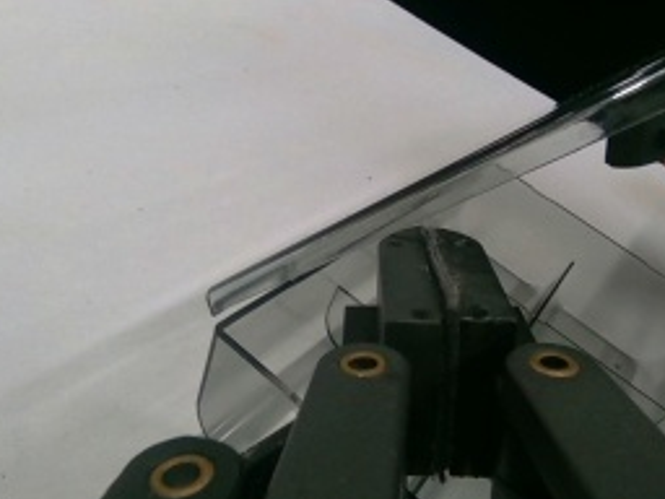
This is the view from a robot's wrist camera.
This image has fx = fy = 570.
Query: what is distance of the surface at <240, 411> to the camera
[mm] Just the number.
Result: 146
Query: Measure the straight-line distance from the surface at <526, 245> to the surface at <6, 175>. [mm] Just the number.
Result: 229
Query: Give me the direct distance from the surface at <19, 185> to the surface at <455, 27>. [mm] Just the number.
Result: 731
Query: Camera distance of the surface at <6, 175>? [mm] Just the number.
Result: 221
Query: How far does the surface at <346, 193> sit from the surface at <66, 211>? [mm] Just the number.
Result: 131
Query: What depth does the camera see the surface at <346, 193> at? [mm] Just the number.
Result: 291
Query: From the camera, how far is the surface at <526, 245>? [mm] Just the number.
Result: 278
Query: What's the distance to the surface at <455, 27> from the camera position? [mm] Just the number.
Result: 817
